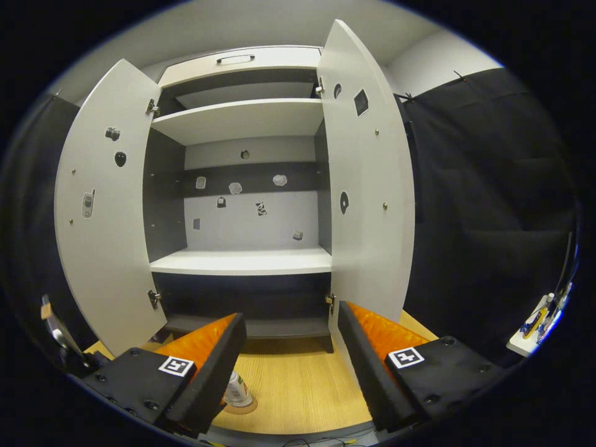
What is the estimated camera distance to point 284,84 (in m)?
0.543

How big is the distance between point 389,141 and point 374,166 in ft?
0.174

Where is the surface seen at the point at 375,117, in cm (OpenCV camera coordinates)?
(10.3, -15.6, 20.9)

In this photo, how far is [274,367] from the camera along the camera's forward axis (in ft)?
1.621

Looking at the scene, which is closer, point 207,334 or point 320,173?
point 207,334

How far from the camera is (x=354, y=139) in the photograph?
0.295 metres

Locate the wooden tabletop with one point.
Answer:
[302,385]

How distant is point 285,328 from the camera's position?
528 millimetres

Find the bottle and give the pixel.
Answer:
(238, 390)

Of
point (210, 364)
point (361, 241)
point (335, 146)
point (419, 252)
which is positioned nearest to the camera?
point (210, 364)

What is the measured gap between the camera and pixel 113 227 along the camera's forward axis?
11.88 inches

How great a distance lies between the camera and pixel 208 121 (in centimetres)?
50.0

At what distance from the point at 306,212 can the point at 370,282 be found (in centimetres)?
56.4

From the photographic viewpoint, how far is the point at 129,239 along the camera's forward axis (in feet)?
1.191

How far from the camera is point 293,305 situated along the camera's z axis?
0.666 meters

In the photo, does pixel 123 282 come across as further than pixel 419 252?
No

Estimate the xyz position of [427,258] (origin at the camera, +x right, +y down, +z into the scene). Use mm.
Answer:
(803, 236, 1023)

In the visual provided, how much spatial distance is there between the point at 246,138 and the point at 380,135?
2.160 feet

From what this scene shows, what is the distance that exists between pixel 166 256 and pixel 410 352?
71.6 centimetres
